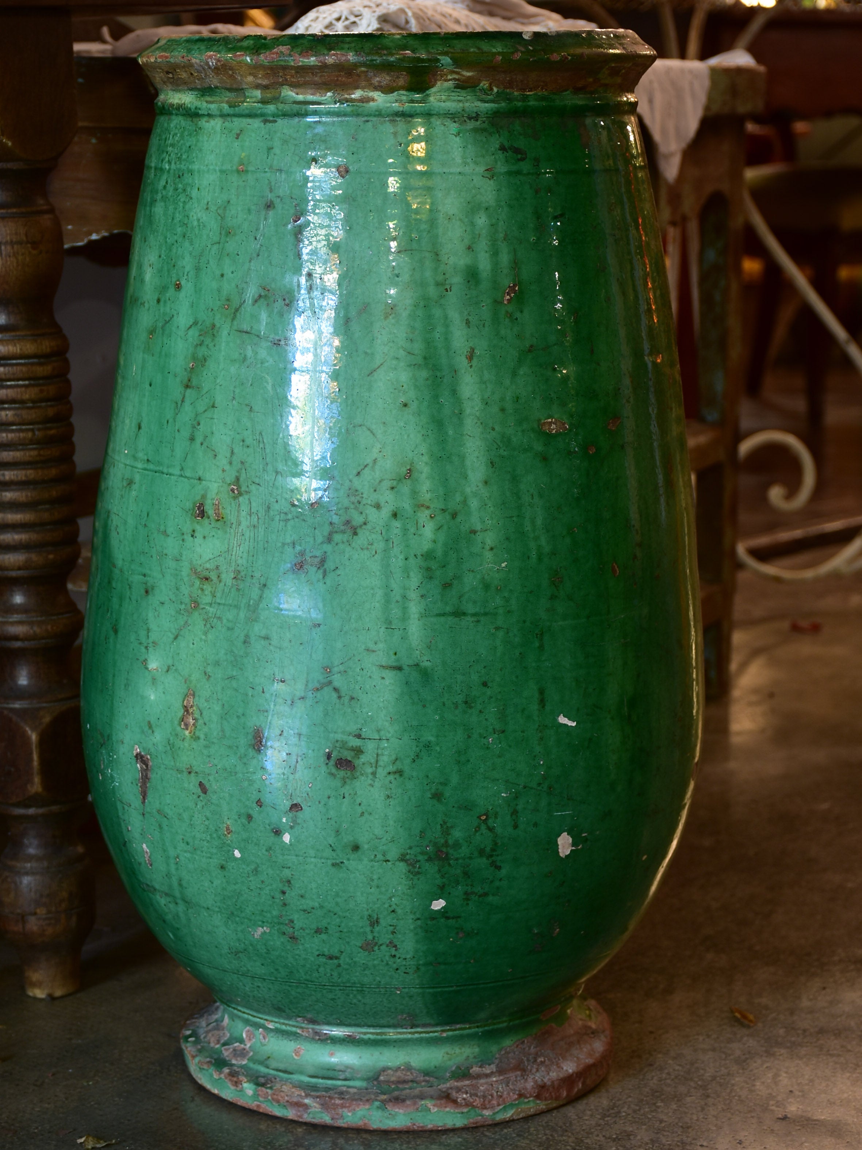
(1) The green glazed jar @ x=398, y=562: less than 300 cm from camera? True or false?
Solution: True.
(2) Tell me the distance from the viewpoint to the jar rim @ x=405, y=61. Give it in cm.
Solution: 145.7 cm from the camera.
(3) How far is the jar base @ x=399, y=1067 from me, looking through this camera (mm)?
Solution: About 1613 mm.
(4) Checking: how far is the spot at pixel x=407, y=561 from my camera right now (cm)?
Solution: Roughly 149.2 cm from the viewpoint.
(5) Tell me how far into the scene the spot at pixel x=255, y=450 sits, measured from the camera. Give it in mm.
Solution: The depth is 1509 mm.
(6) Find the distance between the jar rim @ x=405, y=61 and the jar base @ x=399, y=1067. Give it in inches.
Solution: Around 27.8 in.
